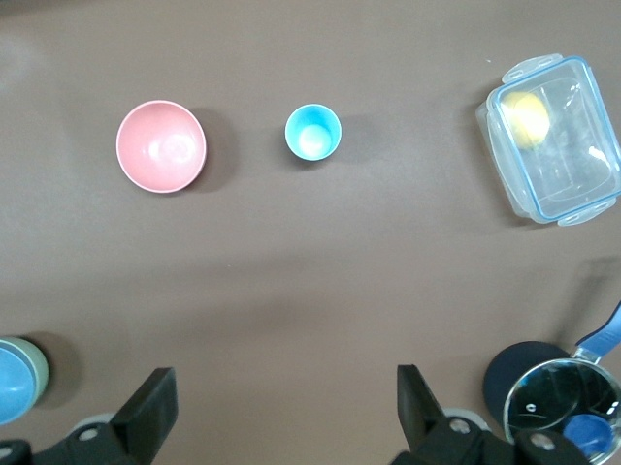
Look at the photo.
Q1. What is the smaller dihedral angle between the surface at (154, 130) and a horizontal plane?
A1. about 25°

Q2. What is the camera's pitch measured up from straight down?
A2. about 6°

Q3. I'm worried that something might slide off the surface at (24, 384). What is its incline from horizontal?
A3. about 3°

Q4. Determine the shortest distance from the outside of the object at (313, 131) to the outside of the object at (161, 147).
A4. about 126 millimeters

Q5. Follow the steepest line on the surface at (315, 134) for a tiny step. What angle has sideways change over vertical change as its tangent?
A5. about 85°

